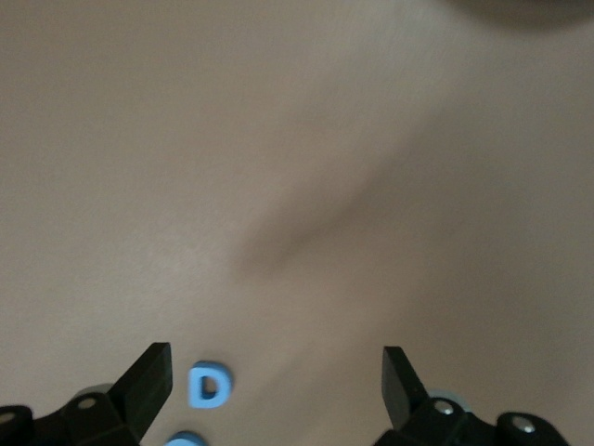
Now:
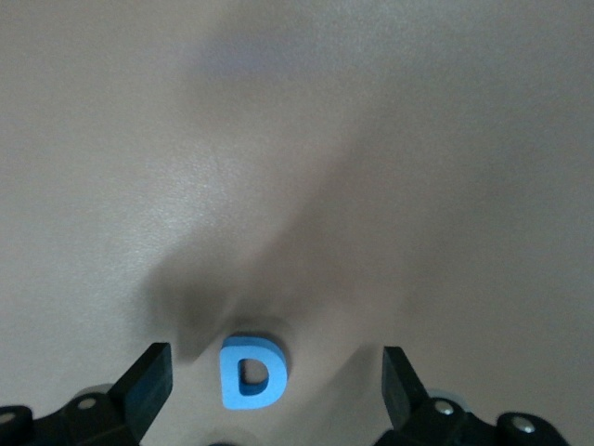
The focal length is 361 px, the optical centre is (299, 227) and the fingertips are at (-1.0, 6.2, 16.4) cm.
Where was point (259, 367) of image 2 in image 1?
[213, 382]
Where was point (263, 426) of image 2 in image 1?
[214, 420]
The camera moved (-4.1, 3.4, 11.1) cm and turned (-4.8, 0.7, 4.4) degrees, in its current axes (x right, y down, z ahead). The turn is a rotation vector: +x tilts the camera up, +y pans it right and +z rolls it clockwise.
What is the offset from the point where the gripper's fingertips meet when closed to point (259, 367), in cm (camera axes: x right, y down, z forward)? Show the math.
Same point in image 1: (213, 382)
Lens distortion: small
With the camera's turn undone = (213, 382) rotated by (4.8, -0.7, -4.4) degrees = (222, 354)
Disparity in x = 222 - 259 = -37 px
Pixels from centre = 222 - 299 = -77 px
Depth = (focal length * move right - pixels from centre * move ahead) / disparity = (361 * (-4.1) - (-77) * 11.1) / (-37) = (-1480.1 - (-854.7)) / (-37) = -625.4 / (-37) = 16.9 cm
Right of the camera = (x - centre x) * depth / focal length = (259 - 299) * 16.9 / 361 = -1.9 cm
Down from the camera = (y - centre y) * depth / focal length = (367 - 227) * 16.9 / 361 = 6.6 cm
From the fingertips = (right, down, depth) - fingertips = (-1.9, 6.6, 16.9) - (-1.0, 6.2, 16.4) = (-0.9, 0.4, 0.5) cm
If I closed now, would that point be between the fingertips? yes
